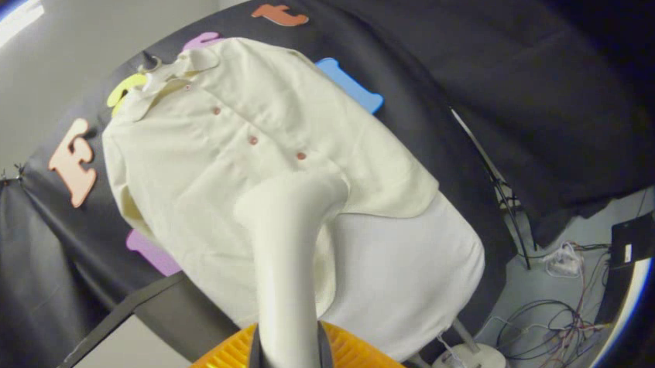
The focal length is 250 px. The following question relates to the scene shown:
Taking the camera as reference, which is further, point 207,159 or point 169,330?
point 207,159

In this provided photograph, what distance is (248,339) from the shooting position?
4.04 inches

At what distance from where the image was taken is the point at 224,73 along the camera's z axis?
42.3cm

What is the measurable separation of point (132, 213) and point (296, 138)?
304 millimetres

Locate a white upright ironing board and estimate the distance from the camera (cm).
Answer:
(416, 272), 34.2 cm

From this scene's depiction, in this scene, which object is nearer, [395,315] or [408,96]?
[395,315]

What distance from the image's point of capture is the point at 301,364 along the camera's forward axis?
8.9 cm

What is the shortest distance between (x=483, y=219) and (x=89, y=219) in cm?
144.3

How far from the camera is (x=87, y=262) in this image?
512 mm

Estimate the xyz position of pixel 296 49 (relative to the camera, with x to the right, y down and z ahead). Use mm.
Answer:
(-94, -611, 855)

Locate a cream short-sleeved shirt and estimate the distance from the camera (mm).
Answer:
(224, 165), 363 mm

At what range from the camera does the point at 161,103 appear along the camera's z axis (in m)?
0.381

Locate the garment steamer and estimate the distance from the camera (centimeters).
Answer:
(286, 272), 12.4 centimeters

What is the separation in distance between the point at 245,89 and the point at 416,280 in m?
0.460

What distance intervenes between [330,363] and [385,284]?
0.277 m

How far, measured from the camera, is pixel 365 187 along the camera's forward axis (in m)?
0.372

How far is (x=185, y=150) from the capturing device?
364 millimetres

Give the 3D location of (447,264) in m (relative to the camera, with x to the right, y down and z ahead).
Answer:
(0.193, 0.134, 0.349)

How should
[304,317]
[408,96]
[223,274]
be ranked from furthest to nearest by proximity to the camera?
1. [408,96]
2. [223,274]
3. [304,317]

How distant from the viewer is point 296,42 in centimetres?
86.5
